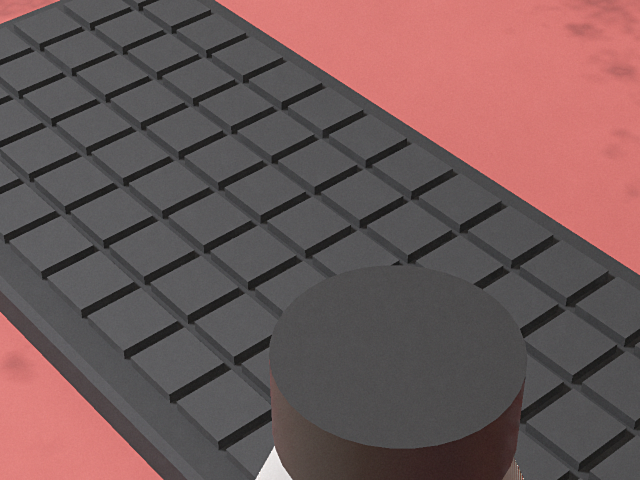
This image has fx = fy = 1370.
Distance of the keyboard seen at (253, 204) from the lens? 372 millimeters.
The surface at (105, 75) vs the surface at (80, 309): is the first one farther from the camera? Yes.
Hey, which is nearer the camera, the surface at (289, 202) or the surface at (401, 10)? The surface at (289, 202).
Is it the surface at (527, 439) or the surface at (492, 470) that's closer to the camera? The surface at (492, 470).
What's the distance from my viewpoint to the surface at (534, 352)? 330 millimeters.
